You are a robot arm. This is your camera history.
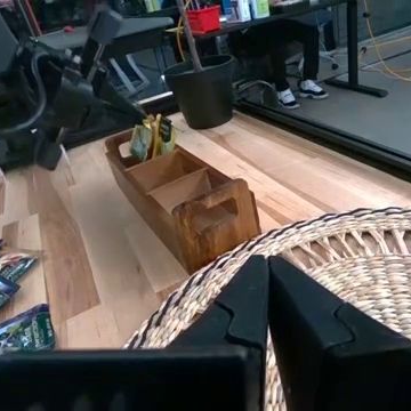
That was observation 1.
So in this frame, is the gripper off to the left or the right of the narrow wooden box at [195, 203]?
Right.
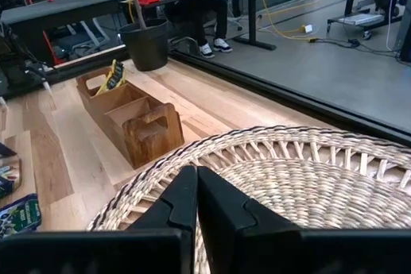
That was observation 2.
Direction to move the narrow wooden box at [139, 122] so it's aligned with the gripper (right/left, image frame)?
Right.
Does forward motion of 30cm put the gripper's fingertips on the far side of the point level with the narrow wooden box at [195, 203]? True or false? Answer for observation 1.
True.
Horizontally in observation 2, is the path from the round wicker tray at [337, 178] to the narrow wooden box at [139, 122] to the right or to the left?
Left.
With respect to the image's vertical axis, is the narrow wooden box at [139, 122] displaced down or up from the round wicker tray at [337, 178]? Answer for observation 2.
Up.
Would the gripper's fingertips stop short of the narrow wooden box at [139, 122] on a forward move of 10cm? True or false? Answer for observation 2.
True.
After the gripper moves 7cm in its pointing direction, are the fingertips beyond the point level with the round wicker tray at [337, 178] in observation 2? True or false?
False.
